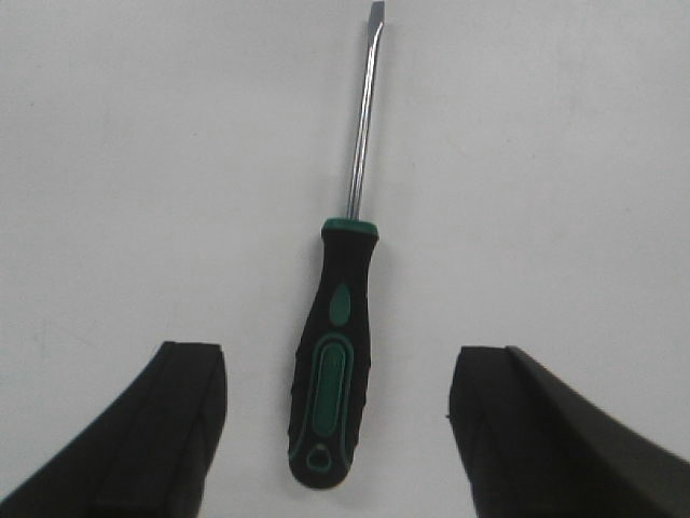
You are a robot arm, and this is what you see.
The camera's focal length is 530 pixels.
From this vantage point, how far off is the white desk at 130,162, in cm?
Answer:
Roughly 25.7cm.
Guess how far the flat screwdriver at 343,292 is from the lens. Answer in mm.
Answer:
Roughly 224mm.
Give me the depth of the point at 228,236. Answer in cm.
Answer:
Roughly 25.2cm.
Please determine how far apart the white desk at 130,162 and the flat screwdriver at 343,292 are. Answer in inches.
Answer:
Roughly 4.8in.
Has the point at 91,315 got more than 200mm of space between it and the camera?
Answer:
Yes.
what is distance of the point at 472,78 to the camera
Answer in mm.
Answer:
Roughly 256mm.
